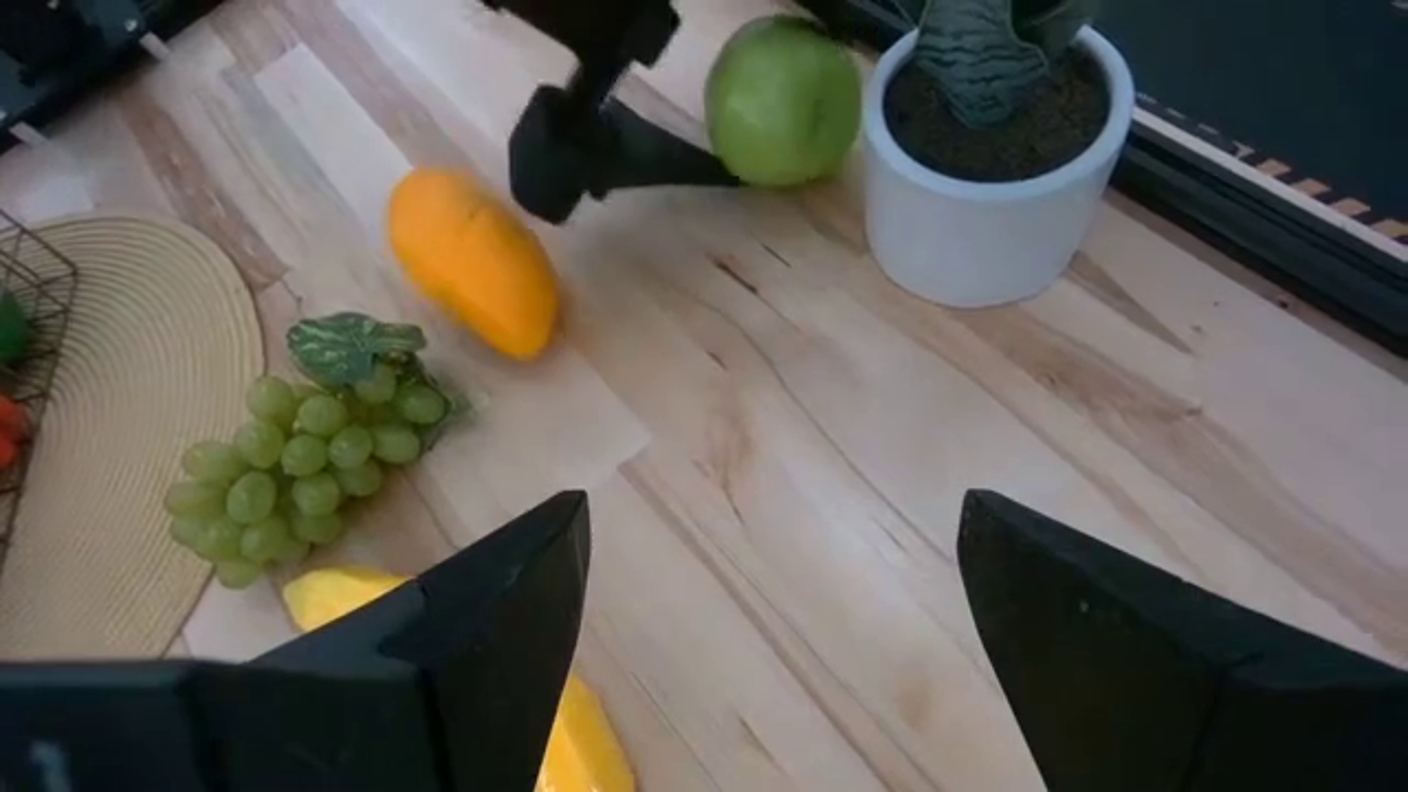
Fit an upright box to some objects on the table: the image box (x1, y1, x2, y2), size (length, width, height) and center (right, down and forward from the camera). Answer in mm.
1. green grape bunch: [163, 315, 466, 590], [126, 53, 56], [-166, 25, 314] mm

